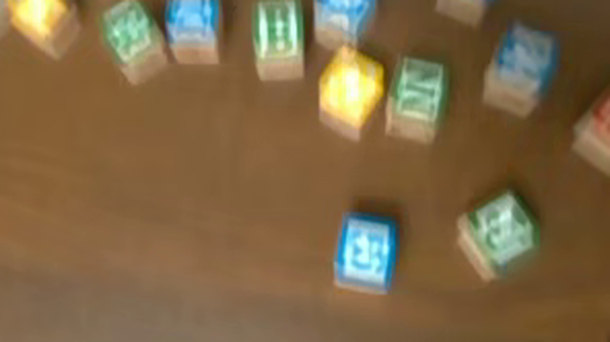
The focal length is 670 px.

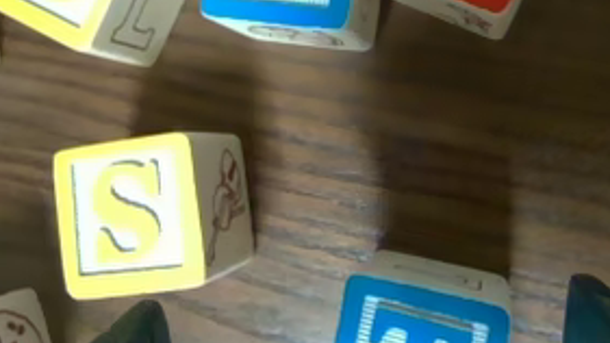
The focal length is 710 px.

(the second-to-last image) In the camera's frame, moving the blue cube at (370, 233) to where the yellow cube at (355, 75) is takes 0.2 in left, 3.6 in up and 0.7 in forward.
